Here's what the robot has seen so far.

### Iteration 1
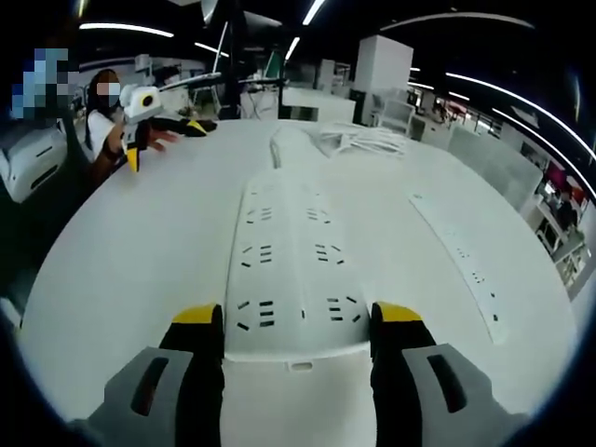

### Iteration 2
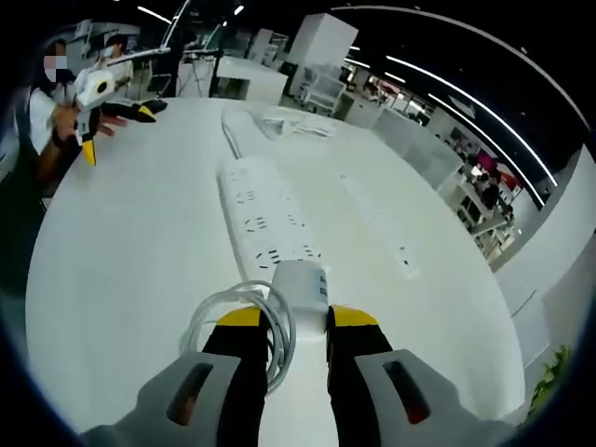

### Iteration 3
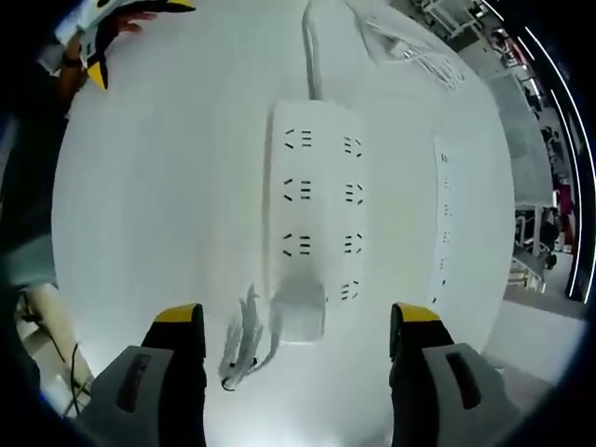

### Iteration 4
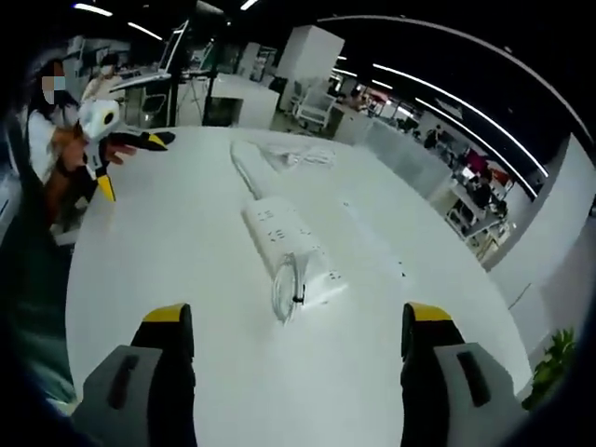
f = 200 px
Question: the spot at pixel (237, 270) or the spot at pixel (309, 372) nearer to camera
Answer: Looks like the spot at pixel (309, 372).

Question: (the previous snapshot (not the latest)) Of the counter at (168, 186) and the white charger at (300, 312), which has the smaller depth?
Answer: The white charger.

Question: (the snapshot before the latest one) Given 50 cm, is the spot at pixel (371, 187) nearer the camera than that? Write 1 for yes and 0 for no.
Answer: 1

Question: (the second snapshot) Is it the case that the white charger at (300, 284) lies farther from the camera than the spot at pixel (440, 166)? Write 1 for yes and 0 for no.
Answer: 0

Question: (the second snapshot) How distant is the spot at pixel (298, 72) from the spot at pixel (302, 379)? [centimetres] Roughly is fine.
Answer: They're about 445 cm apart.

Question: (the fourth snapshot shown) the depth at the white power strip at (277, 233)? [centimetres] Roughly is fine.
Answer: 30 cm, roughly.

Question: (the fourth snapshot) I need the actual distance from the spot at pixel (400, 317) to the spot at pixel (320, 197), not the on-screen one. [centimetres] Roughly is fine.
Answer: Just about 32 cm.

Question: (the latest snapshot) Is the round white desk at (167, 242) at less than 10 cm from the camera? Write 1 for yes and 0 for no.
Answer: 0

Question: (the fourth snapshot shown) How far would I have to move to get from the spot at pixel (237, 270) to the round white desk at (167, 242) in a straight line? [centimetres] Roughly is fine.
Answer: Looks like 12 cm.

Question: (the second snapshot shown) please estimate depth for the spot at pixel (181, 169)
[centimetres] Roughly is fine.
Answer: 27 cm, roughly.

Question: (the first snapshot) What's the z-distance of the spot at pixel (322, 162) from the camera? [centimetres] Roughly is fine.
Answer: Around 34 cm.

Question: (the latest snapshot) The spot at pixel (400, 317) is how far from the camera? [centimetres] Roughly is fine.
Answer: About 28 cm from the camera.

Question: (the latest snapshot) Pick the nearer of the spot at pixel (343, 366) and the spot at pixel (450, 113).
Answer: Looks like the spot at pixel (343, 366).

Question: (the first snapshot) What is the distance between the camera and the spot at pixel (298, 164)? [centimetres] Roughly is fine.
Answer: About 32 cm from the camera.

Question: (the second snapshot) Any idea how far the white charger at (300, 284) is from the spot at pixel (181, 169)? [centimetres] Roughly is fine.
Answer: Roughly 27 cm in a straight line.

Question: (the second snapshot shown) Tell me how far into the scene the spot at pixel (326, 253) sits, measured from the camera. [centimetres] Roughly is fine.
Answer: The depth is 26 cm.

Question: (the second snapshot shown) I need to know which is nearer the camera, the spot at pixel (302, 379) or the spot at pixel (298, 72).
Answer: the spot at pixel (302, 379)

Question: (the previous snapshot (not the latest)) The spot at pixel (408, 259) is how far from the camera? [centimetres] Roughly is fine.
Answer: The camera is 22 cm from the spot at pixel (408, 259).

